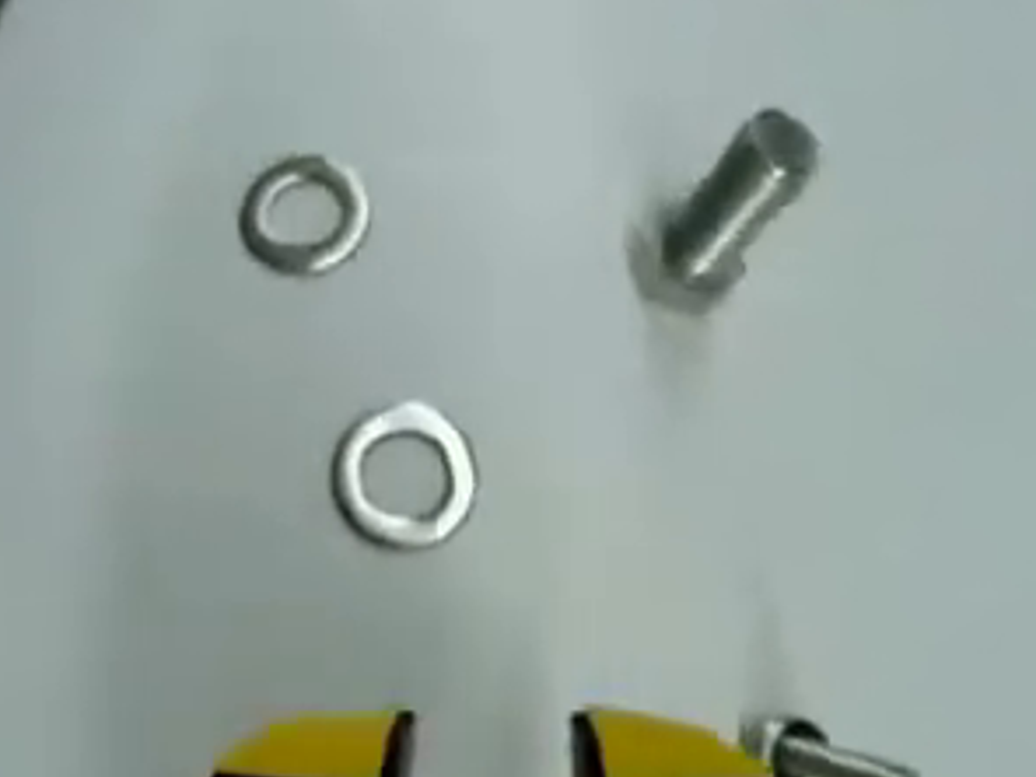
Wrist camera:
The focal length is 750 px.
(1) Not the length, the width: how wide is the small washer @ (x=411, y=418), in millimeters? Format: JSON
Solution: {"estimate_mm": 34}
